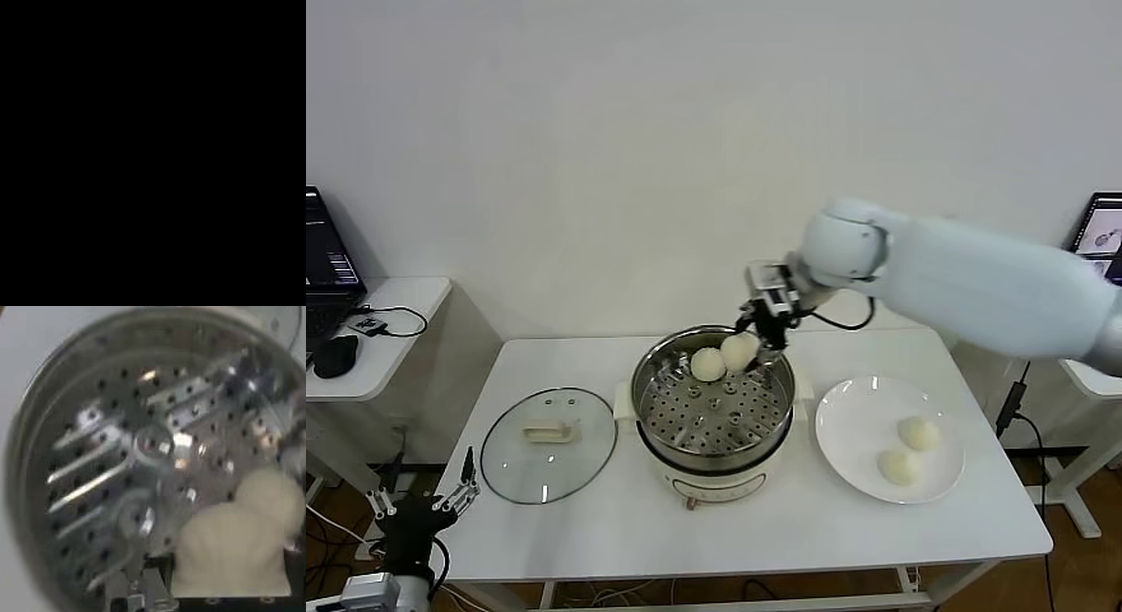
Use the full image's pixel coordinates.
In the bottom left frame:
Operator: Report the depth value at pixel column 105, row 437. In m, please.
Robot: 0.370 metres
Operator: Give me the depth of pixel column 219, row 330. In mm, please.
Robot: 354 millimetres
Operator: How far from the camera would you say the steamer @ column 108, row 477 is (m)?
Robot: 0.362 metres
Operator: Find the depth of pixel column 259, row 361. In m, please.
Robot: 0.377 metres
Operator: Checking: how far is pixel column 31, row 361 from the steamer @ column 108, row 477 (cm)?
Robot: 24.9 centimetres
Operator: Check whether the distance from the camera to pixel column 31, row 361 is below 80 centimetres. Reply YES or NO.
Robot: YES
